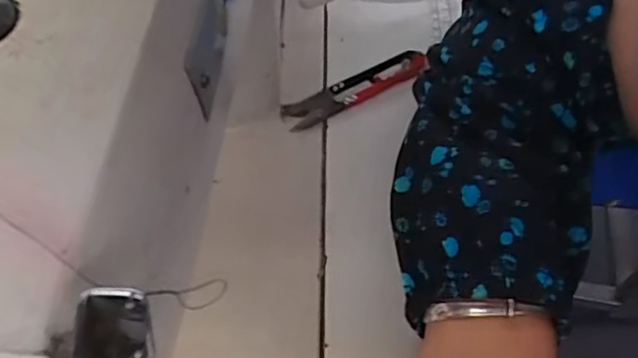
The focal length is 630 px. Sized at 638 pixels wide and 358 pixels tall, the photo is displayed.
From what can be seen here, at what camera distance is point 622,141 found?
34.2 cm

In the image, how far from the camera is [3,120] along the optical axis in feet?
0.385

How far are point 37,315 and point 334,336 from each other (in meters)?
0.241

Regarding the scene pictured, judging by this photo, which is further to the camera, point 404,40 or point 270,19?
point 404,40

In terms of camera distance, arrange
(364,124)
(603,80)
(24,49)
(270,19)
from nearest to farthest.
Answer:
(24,49)
(603,80)
(270,19)
(364,124)

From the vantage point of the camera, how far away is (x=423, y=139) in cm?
32.3

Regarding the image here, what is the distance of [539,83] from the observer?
1.068ft

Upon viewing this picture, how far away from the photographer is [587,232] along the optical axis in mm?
306

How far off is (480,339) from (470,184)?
0.070 meters

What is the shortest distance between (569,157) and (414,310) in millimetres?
106

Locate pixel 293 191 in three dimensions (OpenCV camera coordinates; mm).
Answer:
(-16, 8, 386)

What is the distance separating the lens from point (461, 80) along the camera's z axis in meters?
0.337

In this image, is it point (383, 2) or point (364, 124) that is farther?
point (383, 2)

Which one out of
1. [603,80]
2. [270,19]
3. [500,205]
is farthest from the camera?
[270,19]

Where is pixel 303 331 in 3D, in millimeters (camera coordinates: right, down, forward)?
(-8, 81, 331)

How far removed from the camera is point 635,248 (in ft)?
2.998

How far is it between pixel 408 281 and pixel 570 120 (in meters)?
0.123

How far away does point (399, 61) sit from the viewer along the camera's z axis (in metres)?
0.436

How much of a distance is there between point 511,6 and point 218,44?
0.216m

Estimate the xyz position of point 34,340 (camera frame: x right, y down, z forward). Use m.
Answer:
(-0.046, 0.026, 0.101)

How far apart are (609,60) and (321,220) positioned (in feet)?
0.574

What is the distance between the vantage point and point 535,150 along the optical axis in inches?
11.96

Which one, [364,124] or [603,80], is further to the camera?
[364,124]
